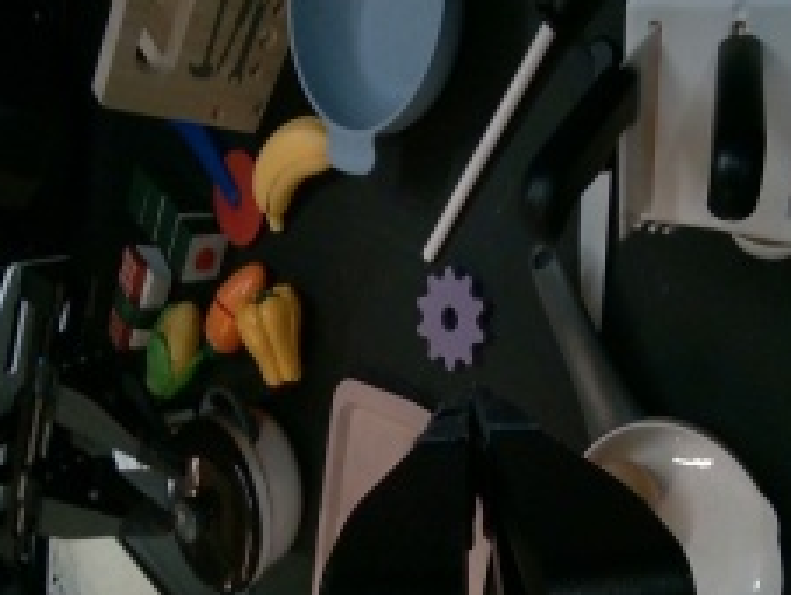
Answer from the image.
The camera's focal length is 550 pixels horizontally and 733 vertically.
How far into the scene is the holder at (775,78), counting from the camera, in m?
~0.167m
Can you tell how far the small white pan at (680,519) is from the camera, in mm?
~314mm
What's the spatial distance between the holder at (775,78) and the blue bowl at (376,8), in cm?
~27.0cm
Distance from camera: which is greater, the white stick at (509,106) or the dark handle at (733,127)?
the white stick
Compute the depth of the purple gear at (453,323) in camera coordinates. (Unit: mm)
~374mm
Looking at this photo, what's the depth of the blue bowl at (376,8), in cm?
~36.4cm
